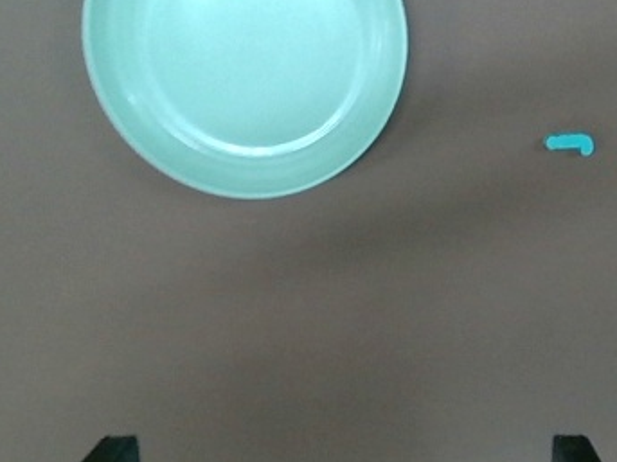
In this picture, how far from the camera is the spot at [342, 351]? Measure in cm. 52.3 centimeters
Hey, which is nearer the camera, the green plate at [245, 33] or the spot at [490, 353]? the green plate at [245, 33]
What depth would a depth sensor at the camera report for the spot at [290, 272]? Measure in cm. 50.4 centimeters
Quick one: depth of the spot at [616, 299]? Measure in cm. 49.6 centimeters
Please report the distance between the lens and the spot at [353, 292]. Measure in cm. 50.6 centimeters
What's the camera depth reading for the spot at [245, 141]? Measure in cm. 46.9 centimeters
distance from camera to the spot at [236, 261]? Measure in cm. 50.4 centimeters
